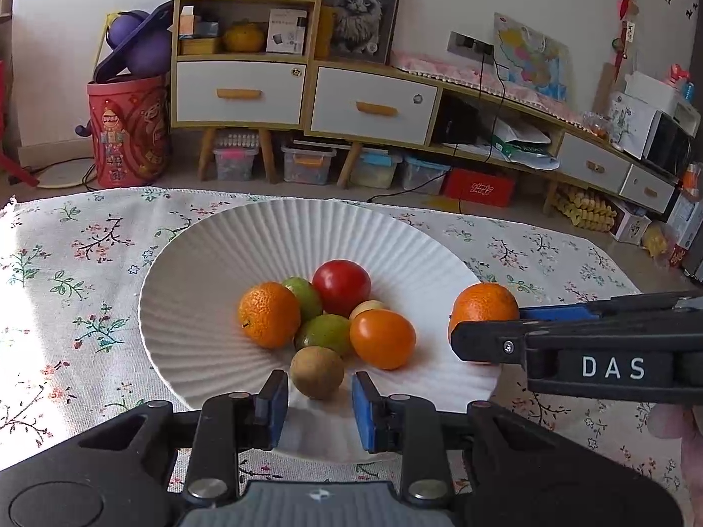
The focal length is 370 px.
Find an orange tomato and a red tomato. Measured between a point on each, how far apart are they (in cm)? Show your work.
Orange tomato: at (382, 338), depth: about 19.3 cm
Red tomato: at (341, 288), depth: about 23.0 cm
Offset across the image: about 3.3 cm
Depth offset = 23.0 - 19.3 = 3.7 cm
Distance = sqrt(offset across the image^2 + depth offset^2) = sqrt(3.3^2 + 3.7^2) = 5.0 cm
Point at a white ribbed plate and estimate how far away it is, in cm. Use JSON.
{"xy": [190, 303], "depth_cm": 20.3}
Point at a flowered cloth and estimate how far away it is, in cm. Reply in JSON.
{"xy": [55, 277], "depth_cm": 23.2}
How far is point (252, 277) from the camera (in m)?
0.245
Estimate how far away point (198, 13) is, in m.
0.819
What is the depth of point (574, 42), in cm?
102.5
